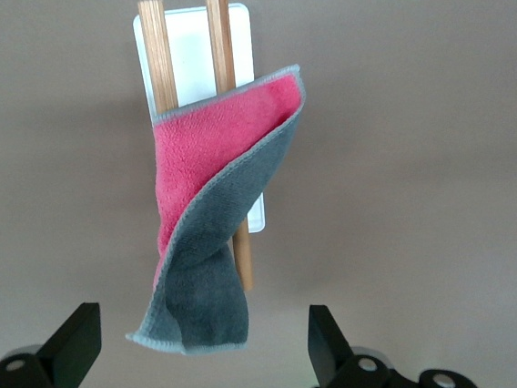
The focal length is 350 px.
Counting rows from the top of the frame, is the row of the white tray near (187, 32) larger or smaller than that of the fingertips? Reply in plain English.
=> The row number is smaller for the white tray near (187, 32).
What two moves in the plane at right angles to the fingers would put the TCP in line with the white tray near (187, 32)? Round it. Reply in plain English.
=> The end effector points straight at the white tray after shifting 3 centimeters left and 18 centimeters up.
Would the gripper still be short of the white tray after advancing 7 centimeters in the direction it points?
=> Yes.
